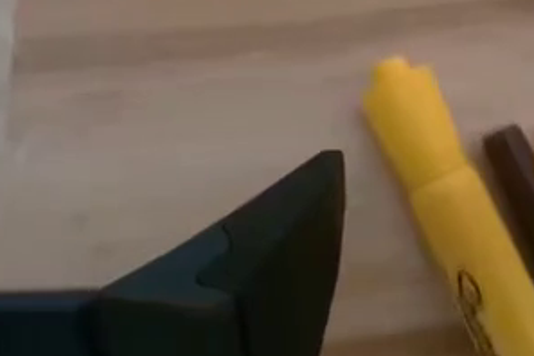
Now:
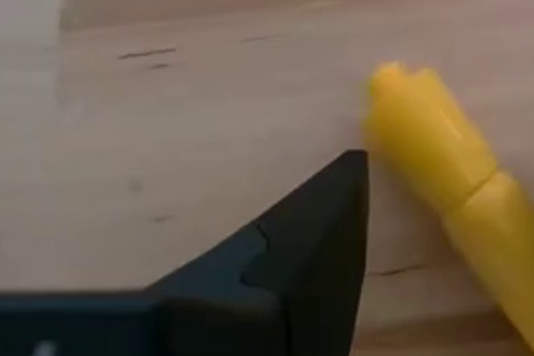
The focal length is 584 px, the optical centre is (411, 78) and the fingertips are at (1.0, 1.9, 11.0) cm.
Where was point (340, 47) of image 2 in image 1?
[277, 93]
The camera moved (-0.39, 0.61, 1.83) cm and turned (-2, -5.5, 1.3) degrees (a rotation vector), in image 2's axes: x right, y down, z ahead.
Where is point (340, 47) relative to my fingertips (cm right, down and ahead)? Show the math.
In image 1: (277, 93)
Lens distortion: small
Corrected for the turn = (277, 93) rotated by (2, 5.5, -1.3) degrees = (335, 75)
Shift in y = 75 - 47 = 28 px
Pixels from centre = 75 - 78 = -3 px
Depth = (focal length * move down - pixels from centre * move ahead) / shift = (584 * 0.61 - (-3) * 1.83) / 28 = (356.24 - (-5.49)) / 28 = 361.73 / 28 = 12.9 cm
Right of the camera = (x - centre x) * depth / focal length = (340 - 411) * 12.9 / 584 = -1.6 cm
Down from the camera = (y - centre y) * depth / focal length = (47 - 78) * 12.9 / 584 = -0.7 cm
Offset = (right, down, depth) - fingertips = (-1.6, -0.7, 12.9) - (1.0, 1.9, 11.0) = (-2.6, -2.6, 1.9) cm
Between the fingers? no
